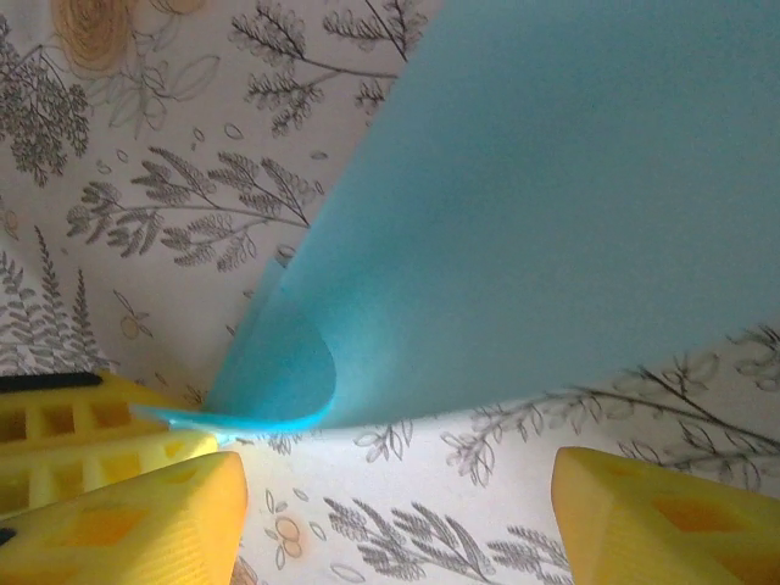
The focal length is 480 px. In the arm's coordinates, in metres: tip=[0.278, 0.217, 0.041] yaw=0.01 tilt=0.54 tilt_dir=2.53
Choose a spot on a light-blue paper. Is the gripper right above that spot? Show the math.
Light-blue paper: pixel (551, 216)
Going straight down, the gripper lands at: (449, 419)
Error right in the image ≈ 0.023 m
Error up in the image ≈ 0.050 m
Image right, in the arm's axes = (cos(yaw), sin(yaw)) = (cos(0.01), sin(0.01)) = (1.000, 0.010)
Image up, in the arm's axes = (-sin(yaw), cos(yaw)) = (-0.010, 1.000)
Move = error right × image right + error up × image up = 0.023 × (1.000, 0.010) + 0.050 × (-0.010, 1.000) = (0.022, 0.050) m
Target = tip + move = (0.278, 0.217) + (0.022, 0.050) = (0.300, 0.267) m
Distance to move = √(0.022² + 0.050²) = 0.055 m
Lined up (within 0.02 m)? 0.055 ≥ 0.02, so no
